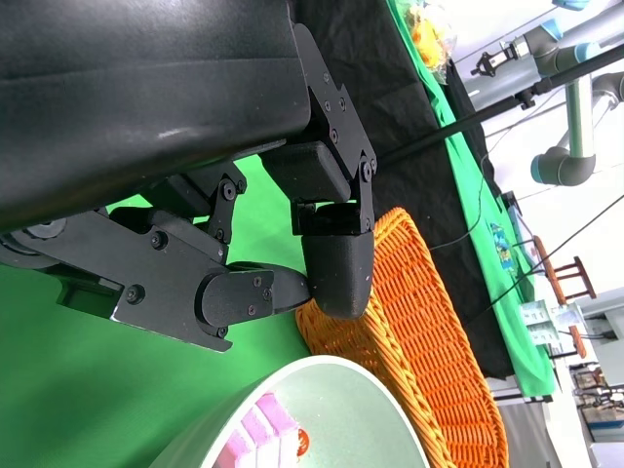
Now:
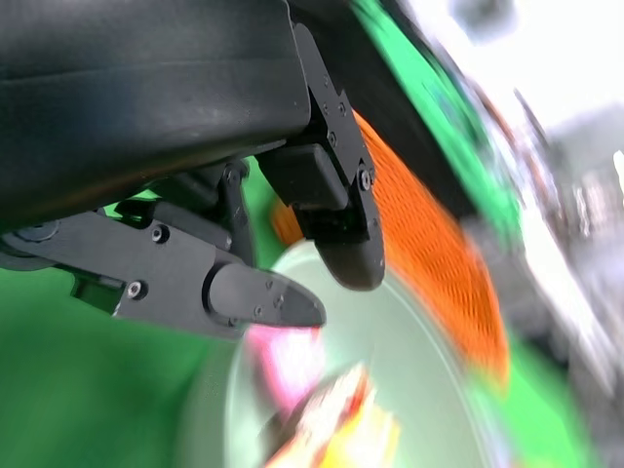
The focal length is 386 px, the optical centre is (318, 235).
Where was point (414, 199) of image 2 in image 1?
[445, 321]
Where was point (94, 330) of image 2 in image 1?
[70, 362]
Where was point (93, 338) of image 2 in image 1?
[64, 372]
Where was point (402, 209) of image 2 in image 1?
[430, 327]
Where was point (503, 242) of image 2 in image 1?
[525, 391]
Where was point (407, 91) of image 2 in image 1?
[462, 209]
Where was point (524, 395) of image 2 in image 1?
out of view
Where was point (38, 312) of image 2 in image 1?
[22, 326]
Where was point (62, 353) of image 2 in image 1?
[25, 379]
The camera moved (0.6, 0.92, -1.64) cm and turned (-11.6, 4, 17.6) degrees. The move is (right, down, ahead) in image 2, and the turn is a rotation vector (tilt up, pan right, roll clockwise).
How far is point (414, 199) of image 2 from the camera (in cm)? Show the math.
Match in image 1: (445, 321)
Lens distortion: small
Without the rotation = (445, 321) rotated by (11.6, -4, -17.6) degrees = (422, 205)
Parallax in x = 422 - 414 = 8 px, too small to triangulate
Depth by eye ≈ 47.3 cm
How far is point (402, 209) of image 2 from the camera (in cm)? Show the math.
Match in image 1: (430, 327)
Lens distortion: small
Without the rotation = (430, 327) rotated by (11.6, -4, -17.6) degrees = (410, 215)
Parallax in x = 410 - 402 = 8 px, too small to triangulate
Depth by eye ≈ 47.4 cm
